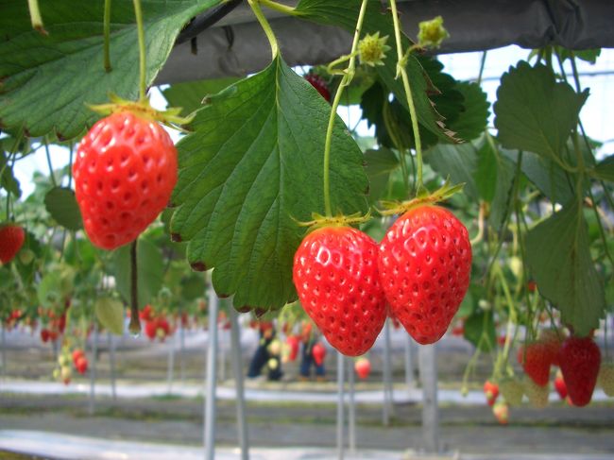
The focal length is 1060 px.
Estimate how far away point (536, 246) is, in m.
0.526
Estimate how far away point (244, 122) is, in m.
0.358
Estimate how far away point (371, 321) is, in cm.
33.7
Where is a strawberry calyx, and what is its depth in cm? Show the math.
Pixel: (144, 111)
Opposite edges: (88, 106), (191, 120)
Apparent span = sqrt((191 - 88)^2 + (120 - 106)^2) = 104 px
Actual span: about 2.9 cm
Depth = focal length * actual span / apparent span = 1060 * 2.9 / 104 = 29.6 cm
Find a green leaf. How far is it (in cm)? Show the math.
Pixel: (260, 183)
Opposite edges: (228, 295), (292, 72)
Apparent span = sqrt((292 - 228)^2 + (295 - 72)^2) = 232 px
Actual span: about 8.0 cm
Depth = focal length * actual span / apparent span = 1060 * 8.0 / 232 = 36.6 cm
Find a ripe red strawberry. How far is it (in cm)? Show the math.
Pixel: (425, 270)
Opposite edges: (423, 344), (428, 205)
Apparent span = sqrt((428 - 423)^2 + (344 - 205)^2) = 139 px
Actual span: about 4.4 cm
Depth = focal length * actual span / apparent span = 1060 * 4.4 / 139 = 33.6 cm
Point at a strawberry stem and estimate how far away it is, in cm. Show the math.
Pixel: (134, 291)
Opposite edges: (133, 241), (135, 333)
Apparent span = sqrt((135 - 133)^2 + (333 - 241)^2) = 92 px
Actual span: about 3.8 cm
Depth = focal length * actual span / apparent span = 1060 * 3.8 / 92 = 43.8 cm
